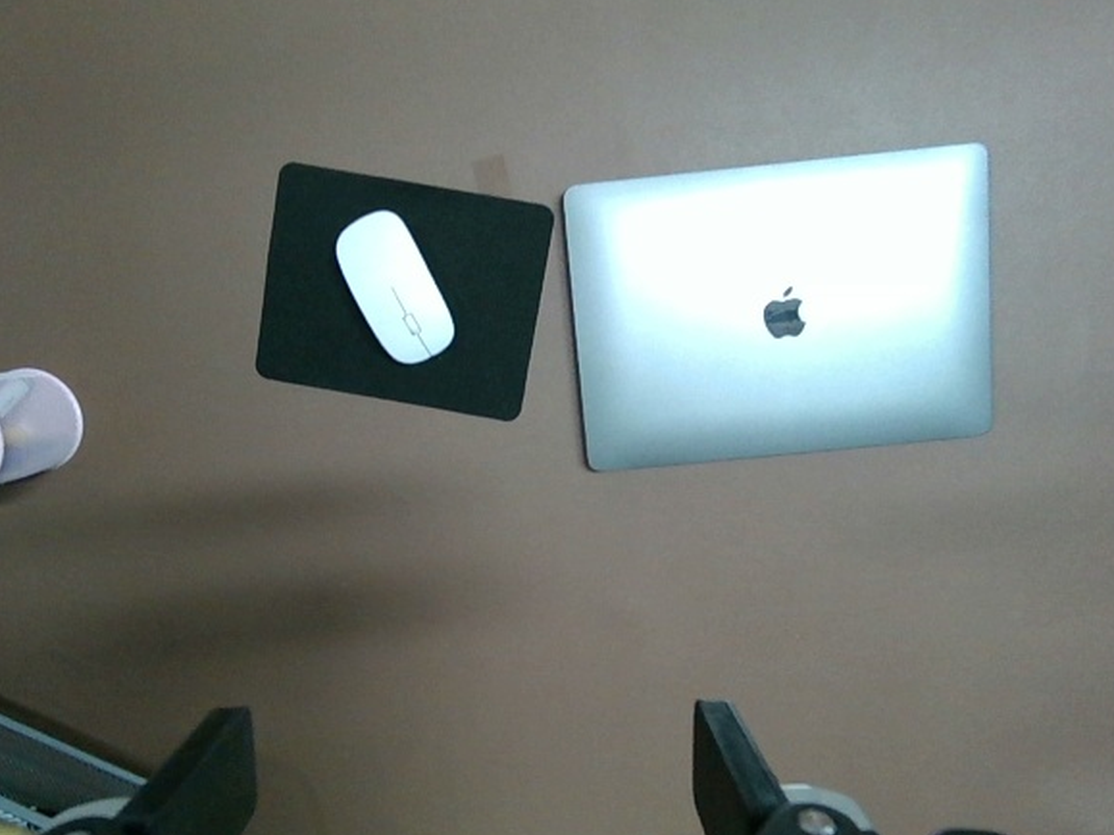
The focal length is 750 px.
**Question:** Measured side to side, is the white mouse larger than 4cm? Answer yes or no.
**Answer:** Yes.

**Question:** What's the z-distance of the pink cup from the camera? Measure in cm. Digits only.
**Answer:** 49.6

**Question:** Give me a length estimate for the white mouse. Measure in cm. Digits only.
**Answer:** 11.1

